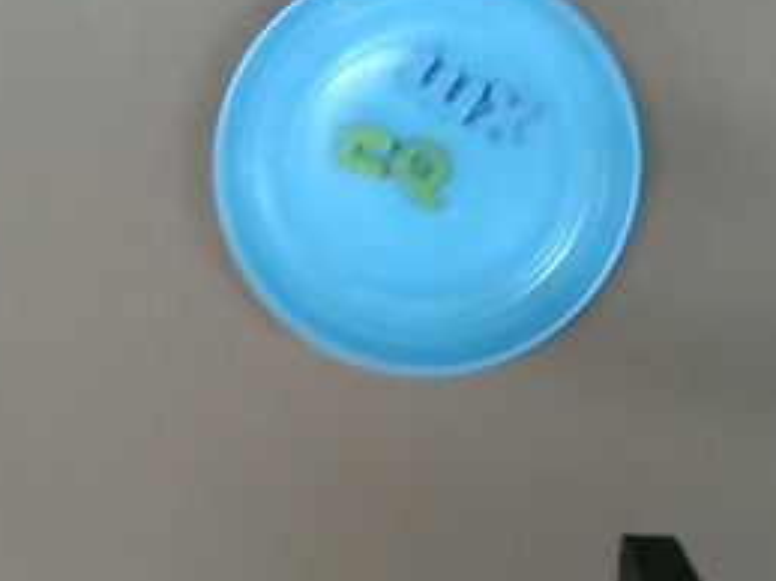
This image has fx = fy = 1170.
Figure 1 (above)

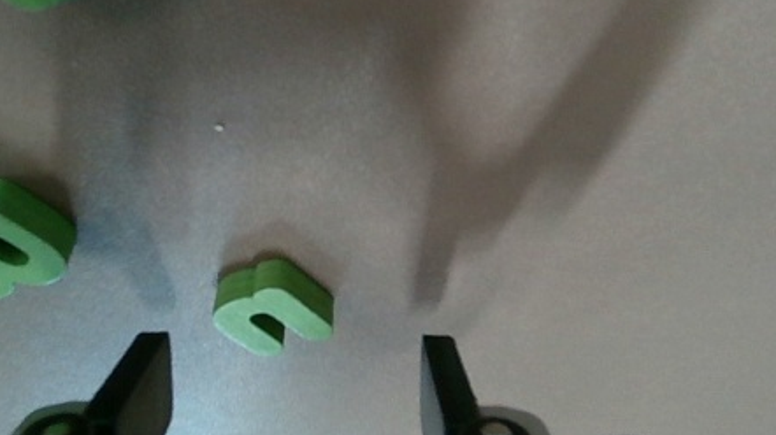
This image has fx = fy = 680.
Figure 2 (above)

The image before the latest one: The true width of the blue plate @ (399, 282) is 20 centimetres.
